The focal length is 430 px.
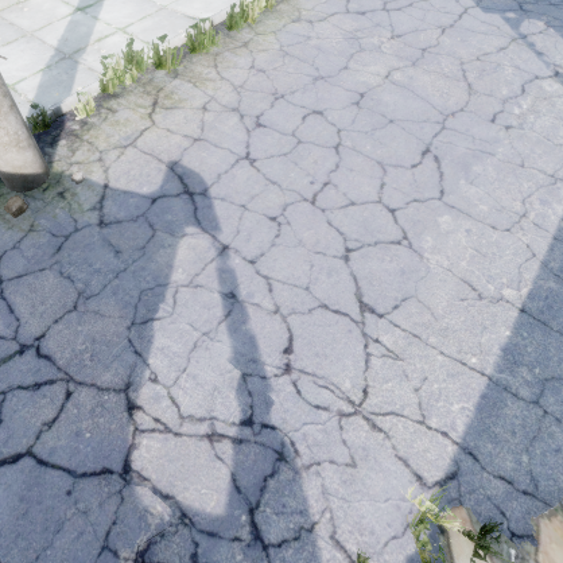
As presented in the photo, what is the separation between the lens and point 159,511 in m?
3.09

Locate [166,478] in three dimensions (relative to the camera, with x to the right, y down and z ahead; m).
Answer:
(-0.84, 1.38, 3.25)

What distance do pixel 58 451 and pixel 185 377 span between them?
1.05m

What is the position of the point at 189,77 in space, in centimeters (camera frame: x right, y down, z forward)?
(-131, -290, 566)

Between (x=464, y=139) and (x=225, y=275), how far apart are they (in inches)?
139

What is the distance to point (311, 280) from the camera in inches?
165

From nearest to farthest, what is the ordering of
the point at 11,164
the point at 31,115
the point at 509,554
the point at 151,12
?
the point at 509,554, the point at 11,164, the point at 31,115, the point at 151,12

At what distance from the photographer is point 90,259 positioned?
13.3ft

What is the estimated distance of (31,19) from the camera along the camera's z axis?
6.16 metres

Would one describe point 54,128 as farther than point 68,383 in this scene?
Yes

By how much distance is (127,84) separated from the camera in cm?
545

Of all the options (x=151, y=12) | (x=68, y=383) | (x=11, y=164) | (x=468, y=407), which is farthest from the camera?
(x=151, y=12)

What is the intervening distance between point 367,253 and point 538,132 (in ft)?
10.2

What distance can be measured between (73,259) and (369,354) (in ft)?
9.49

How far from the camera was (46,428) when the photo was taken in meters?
3.31

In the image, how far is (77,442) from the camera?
3288 mm

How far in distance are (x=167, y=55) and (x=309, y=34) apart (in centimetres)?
236

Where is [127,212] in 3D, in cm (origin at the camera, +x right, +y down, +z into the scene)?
(-165, -75, 439)

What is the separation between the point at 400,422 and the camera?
3.62 m

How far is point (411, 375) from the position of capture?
12.5 ft

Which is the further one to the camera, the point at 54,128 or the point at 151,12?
the point at 151,12

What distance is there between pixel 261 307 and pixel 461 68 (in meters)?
4.94
